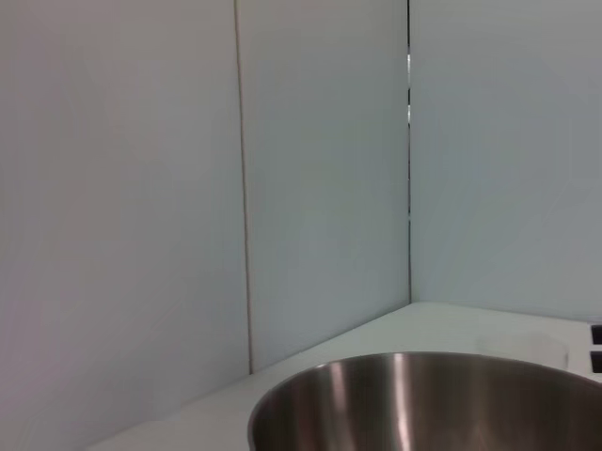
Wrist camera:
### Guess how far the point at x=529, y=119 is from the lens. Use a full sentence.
The distance from the camera to the point at x=529, y=119 is 81.4 cm.

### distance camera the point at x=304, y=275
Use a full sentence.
From the lens, the point at x=304, y=275 is about 70.3 cm away.

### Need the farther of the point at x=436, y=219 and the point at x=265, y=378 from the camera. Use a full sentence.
Ranking the point at x=436, y=219 and the point at x=265, y=378 by depth, the farther comes out as the point at x=436, y=219.

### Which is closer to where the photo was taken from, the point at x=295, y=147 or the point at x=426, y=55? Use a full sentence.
Between the point at x=295, y=147 and the point at x=426, y=55, the one more in the foreground is the point at x=295, y=147.

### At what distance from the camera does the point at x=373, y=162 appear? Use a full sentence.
From the viewpoint of this photo, the point at x=373, y=162 is 83.4 cm away.

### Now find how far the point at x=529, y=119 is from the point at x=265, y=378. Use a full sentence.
Measured in 3D, the distance from the point at x=265, y=378 to the point at x=529, y=119 is 51.8 cm.

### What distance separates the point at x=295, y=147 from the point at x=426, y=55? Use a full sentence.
The point at x=426, y=55 lies at a distance from the point at x=295, y=147 of about 33.7 cm.

